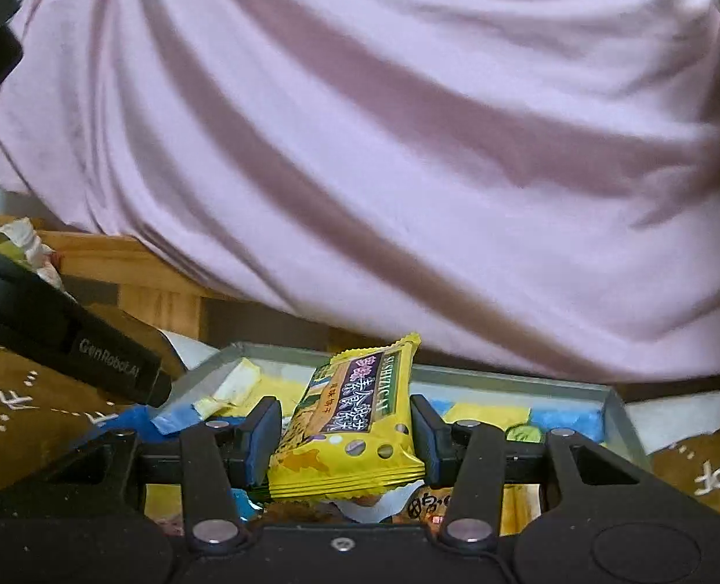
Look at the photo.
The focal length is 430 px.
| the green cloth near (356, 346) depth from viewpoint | No green cloth in this image |
| yellow cracker packet (x, y) | (352, 424) |
